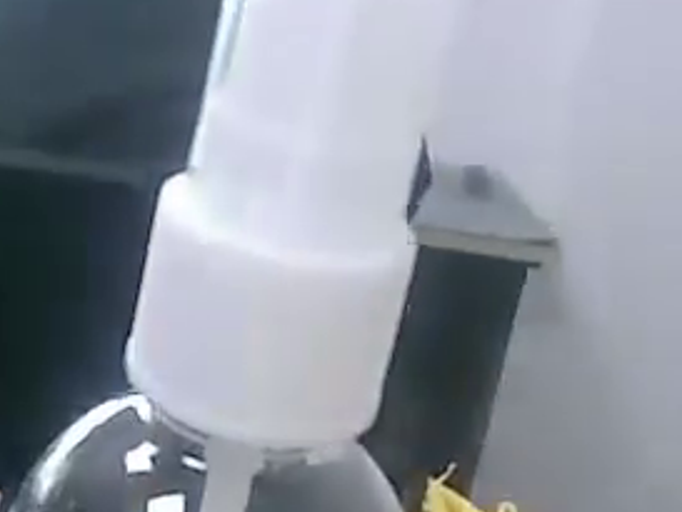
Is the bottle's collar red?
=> No, it's white
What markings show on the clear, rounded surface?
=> It has bright white reflections on it.
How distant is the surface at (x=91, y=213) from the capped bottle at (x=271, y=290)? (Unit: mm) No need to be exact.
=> approximately 689mm
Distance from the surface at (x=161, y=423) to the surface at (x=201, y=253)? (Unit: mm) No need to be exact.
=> approximately 19mm
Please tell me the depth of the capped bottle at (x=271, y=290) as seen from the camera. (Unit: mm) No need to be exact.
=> approximately 102mm
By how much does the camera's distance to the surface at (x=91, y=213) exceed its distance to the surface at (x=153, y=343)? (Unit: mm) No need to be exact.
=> approximately 662mm
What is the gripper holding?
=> No gripper is visible
